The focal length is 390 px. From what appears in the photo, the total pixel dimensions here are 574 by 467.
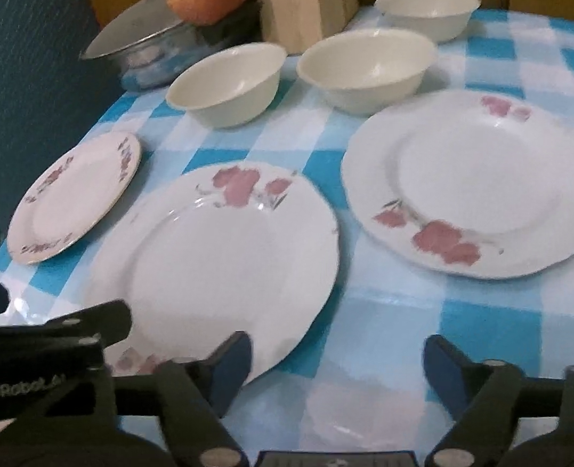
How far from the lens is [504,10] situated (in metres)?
0.420

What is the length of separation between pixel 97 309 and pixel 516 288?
0.211 m

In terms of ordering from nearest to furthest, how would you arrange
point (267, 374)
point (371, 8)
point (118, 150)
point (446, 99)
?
1. point (267, 374)
2. point (446, 99)
3. point (118, 150)
4. point (371, 8)

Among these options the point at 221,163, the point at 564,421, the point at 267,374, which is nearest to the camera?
the point at 564,421

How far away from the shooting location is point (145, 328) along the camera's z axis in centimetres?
23.4

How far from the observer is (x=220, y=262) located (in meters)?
0.252

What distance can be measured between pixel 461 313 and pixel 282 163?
0.179 metres

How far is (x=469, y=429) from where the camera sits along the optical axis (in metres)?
0.060

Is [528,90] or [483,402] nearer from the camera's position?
[483,402]

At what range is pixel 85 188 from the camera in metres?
0.368

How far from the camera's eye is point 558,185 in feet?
0.705

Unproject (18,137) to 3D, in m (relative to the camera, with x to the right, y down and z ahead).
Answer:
(-0.572, -0.205, 0.687)

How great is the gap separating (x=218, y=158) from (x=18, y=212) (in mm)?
247

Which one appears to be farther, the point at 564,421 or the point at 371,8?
the point at 371,8

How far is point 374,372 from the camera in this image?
186mm

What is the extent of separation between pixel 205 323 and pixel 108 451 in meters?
0.172

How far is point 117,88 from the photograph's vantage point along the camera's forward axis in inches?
35.98

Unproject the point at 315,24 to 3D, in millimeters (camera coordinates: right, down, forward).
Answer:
(26, -231, 396)

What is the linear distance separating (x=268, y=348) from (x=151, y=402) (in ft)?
0.395

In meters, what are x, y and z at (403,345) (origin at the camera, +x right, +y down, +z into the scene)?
(0.059, 0.057, 0.191)

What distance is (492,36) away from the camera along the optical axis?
373mm

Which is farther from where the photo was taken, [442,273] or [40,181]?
[40,181]

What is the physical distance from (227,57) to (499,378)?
15.44 inches
